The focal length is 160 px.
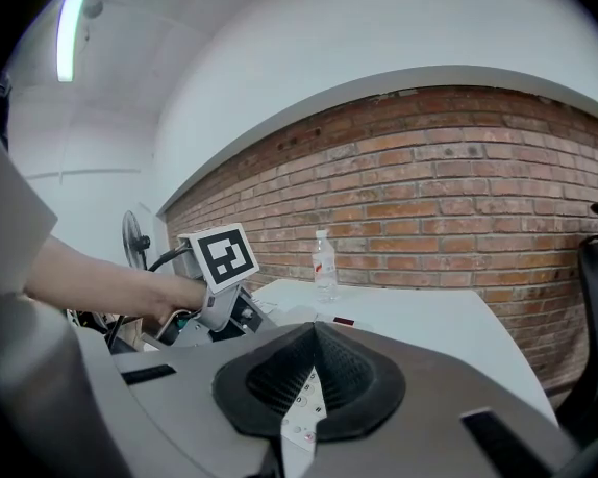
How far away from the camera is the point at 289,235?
2.350ft

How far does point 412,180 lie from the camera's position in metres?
0.414

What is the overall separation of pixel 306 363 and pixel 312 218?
577 millimetres

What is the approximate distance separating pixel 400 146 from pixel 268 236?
0.681 metres

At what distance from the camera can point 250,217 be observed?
0.852m

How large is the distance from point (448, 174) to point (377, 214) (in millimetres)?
267

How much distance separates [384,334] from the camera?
0.923 ft

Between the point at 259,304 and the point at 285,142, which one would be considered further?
the point at 285,142

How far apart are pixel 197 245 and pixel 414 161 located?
589 millimetres

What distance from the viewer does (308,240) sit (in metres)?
0.659

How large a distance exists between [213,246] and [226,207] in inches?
36.71

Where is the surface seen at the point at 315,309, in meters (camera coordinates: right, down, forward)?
(0.046, 0.213, 0.445)

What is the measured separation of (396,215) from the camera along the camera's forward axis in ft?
1.498

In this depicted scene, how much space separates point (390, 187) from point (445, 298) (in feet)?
1.293

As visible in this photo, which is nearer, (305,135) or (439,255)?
(439,255)

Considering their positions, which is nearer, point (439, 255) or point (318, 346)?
point (318, 346)

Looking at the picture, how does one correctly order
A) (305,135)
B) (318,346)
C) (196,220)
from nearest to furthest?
(318,346) → (305,135) → (196,220)

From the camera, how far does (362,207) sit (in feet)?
1.700

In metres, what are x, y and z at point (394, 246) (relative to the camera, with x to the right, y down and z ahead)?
(0.318, 0.023, 0.471)

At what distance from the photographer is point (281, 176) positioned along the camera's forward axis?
0.700 m

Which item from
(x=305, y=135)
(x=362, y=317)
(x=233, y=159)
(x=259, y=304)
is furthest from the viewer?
(x=233, y=159)

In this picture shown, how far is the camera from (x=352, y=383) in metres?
0.057

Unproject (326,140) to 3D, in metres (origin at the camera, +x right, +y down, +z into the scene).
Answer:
(0.102, -0.390, 0.558)
